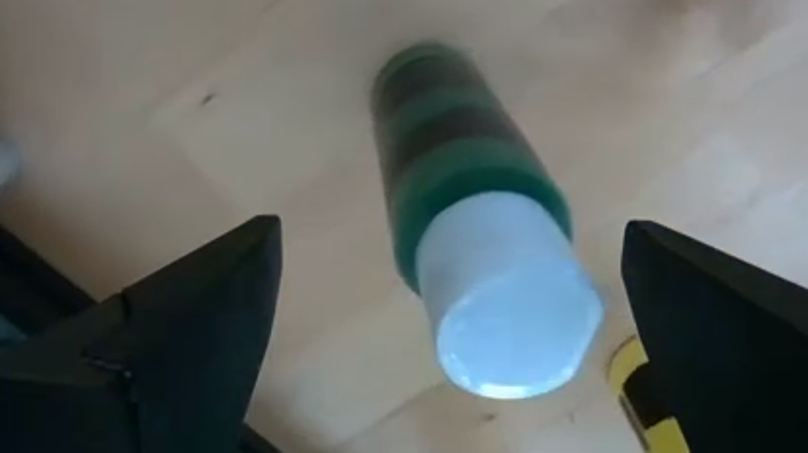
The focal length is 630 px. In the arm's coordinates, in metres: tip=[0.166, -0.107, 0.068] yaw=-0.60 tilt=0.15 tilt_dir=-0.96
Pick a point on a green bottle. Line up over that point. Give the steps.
Green bottle: pixel (475, 227)
Going straight down, the gripper lands at: (450, 245)
Error right in the picture ≈ 0.003 m
Error up in the picture ≈ 0.007 m
Picture right, in the arm's axes = (cos(yaw), sin(yaw)) = (cos(-0.60), sin(-0.60)) = (0.825, -0.565)
Picture up, in the arm's axes = (-sin(yaw), cos(yaw)) = (0.565, 0.825)
Move = error right · picture right + error up · picture up = 0.003 · (0.825, -0.565) + 0.007 · (0.565, 0.825) = (0.006, 0.004) m
Goal = tip + move = (0.166, -0.107) + (0.006, 0.004) = (0.172, -0.103) m
Length of the move = √(0.006² + 0.004²) = 0.007 m
Lined up before moving (within 0.02 m)? 0.007 < 0.02, so yes
